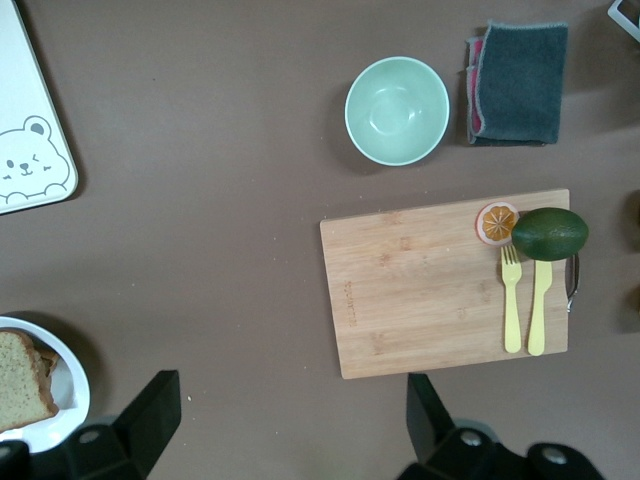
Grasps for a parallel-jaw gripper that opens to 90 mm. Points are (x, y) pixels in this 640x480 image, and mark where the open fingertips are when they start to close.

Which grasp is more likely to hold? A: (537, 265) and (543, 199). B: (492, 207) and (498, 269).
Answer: A

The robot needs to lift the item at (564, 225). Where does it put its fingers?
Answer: [[544, 264], [546, 198]]

